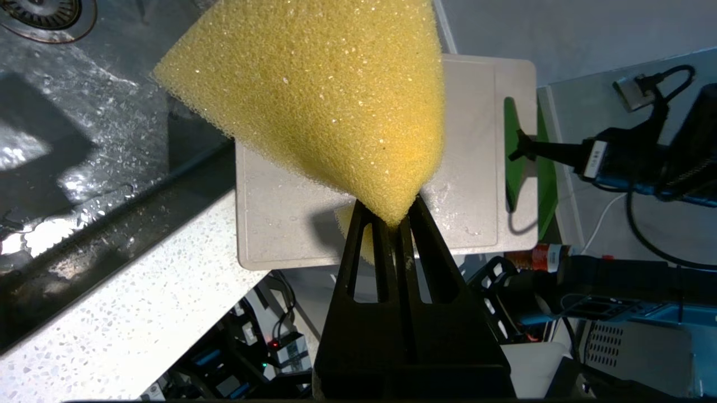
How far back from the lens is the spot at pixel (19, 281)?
16.7 inches
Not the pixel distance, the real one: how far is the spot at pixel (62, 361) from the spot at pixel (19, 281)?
8.7 inches
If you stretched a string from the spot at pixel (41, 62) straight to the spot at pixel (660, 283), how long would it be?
32.7 inches
